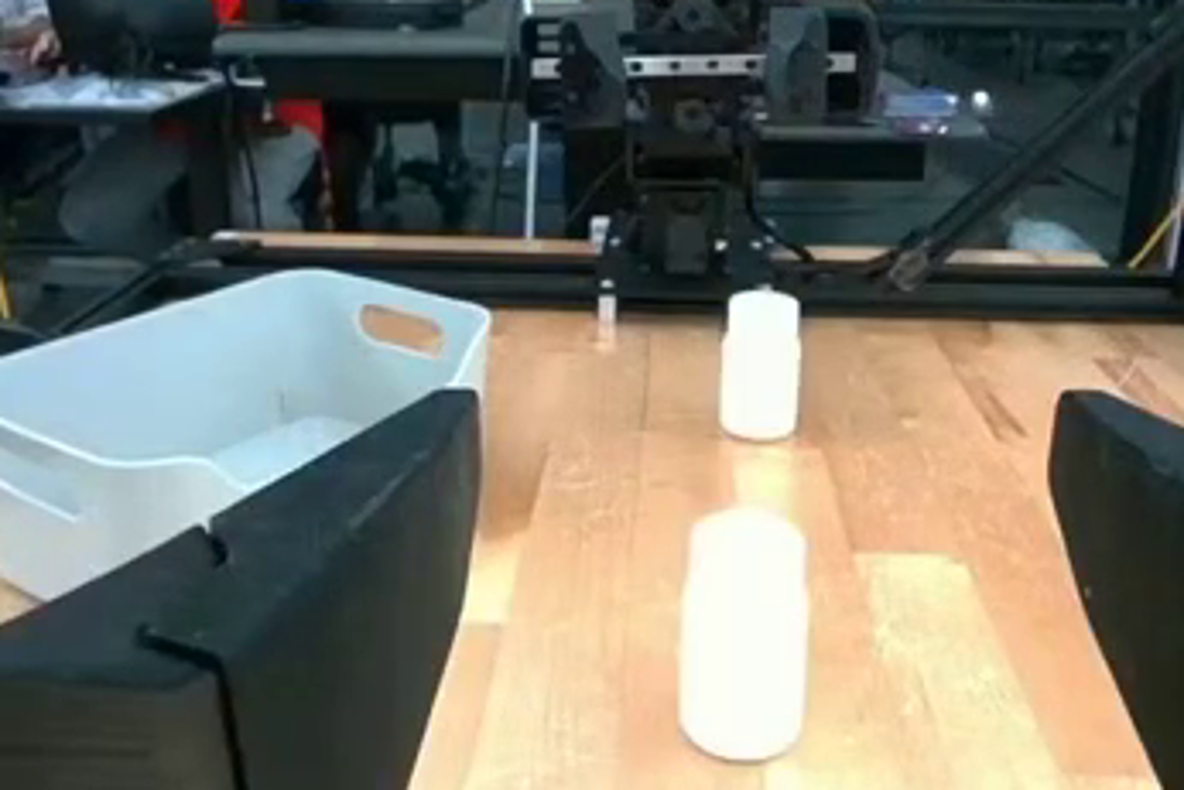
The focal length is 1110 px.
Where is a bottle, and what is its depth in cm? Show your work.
Location: (744, 596)
Opposite edges: (742, 507), (742, 760)
Size in pixels = 760 - 507 = 253 px
True size ~ 7.8 cm
Depth = focal length * true size / size in pixels = 1110 * 7.8 / 253 = 34.2 cm
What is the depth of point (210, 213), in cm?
232.3
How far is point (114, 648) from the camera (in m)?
0.058
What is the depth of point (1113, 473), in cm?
9.2
